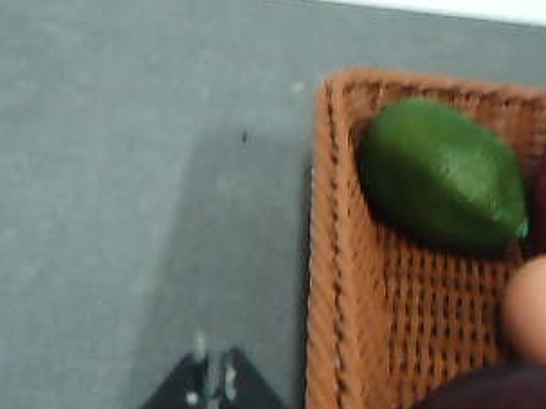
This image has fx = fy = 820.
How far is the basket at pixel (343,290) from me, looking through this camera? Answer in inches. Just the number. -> 10.1
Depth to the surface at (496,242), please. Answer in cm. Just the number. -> 35.6
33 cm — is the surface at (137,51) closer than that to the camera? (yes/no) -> No.
